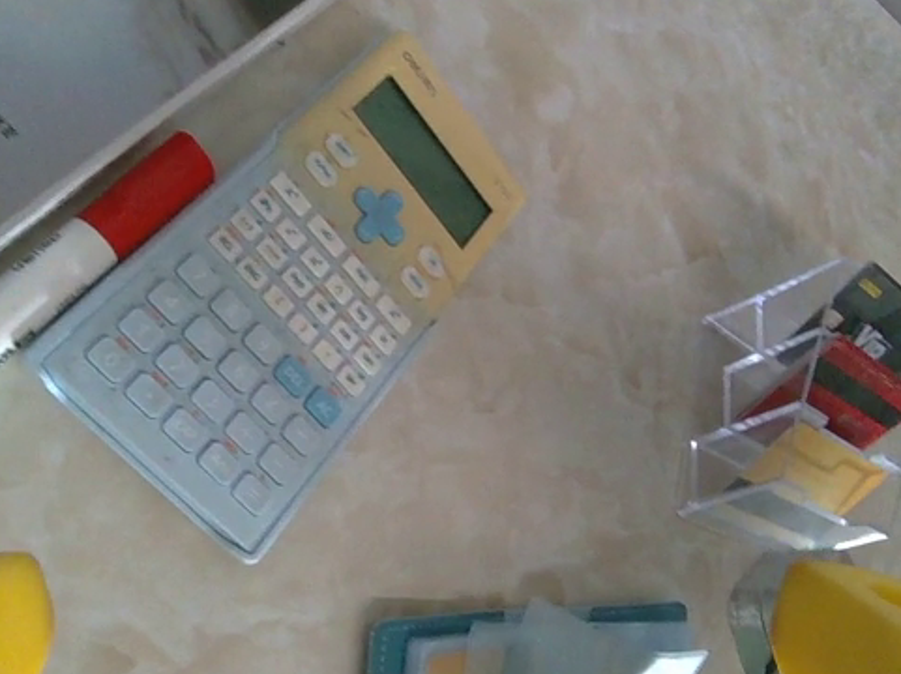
<question>In this view, are the fingertips located to the left of the pocket calculator @ column 278, row 293?</question>
<answer>nope</answer>
<question>is the pocket calculator @ column 278, row 293 left or right of the booklet @ column 6, row 40 in this picture?</question>
<answer>right</answer>
<question>to avoid bumping into the red-capped marker @ column 6, row 311, should the gripper go left or right?</question>
<answer>right</answer>
